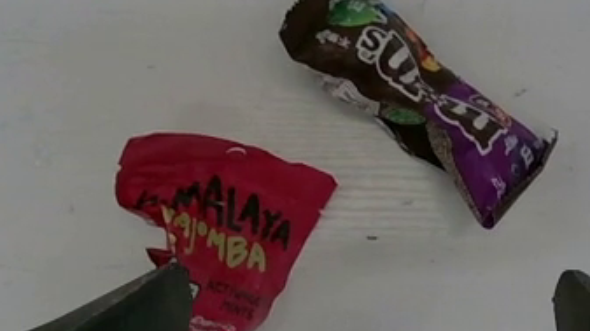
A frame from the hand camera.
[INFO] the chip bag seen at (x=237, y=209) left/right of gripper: Left.
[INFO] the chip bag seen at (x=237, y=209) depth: 27.4 cm.
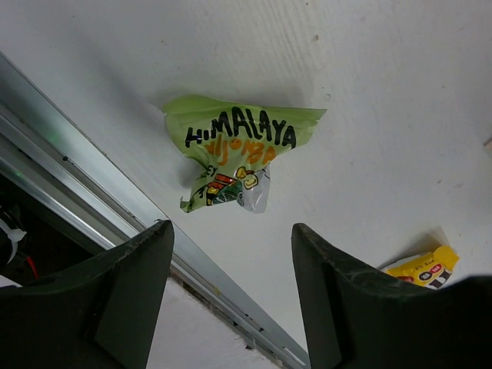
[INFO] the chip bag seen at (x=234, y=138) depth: 16.5 cm.
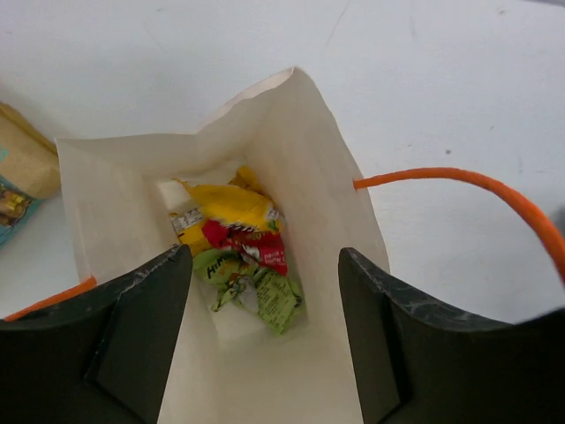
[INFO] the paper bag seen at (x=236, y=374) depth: 33.3 cm.
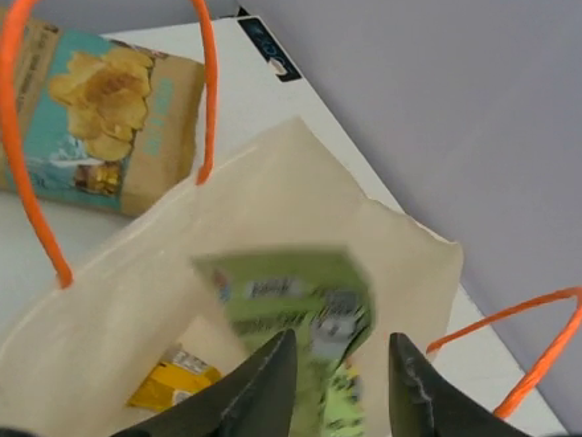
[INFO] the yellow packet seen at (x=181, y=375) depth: 42.0 cm.
